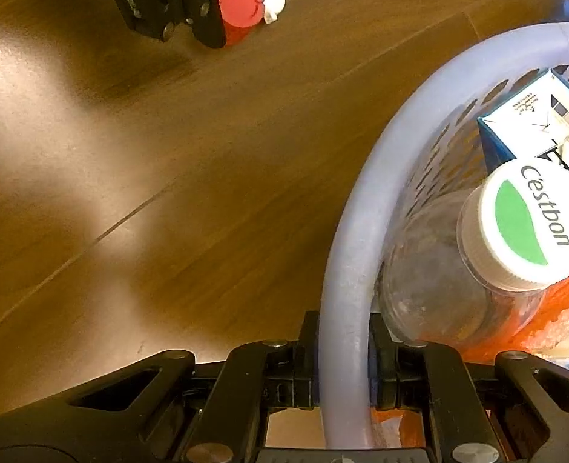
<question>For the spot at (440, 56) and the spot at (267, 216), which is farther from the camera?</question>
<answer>The spot at (440, 56) is the more distant one.</answer>
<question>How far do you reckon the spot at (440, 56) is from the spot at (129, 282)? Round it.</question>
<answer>Approximately 12 in.</answer>
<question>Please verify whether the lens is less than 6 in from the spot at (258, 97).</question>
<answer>no</answer>
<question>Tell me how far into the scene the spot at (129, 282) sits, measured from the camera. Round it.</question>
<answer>About 10 in.</answer>
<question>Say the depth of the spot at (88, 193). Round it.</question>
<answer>The camera is 9 in from the spot at (88, 193).</answer>
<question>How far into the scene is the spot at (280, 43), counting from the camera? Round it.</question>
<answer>The camera is 11 in from the spot at (280, 43).</answer>
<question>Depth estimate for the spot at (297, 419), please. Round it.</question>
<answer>Roughly 12 in.</answer>
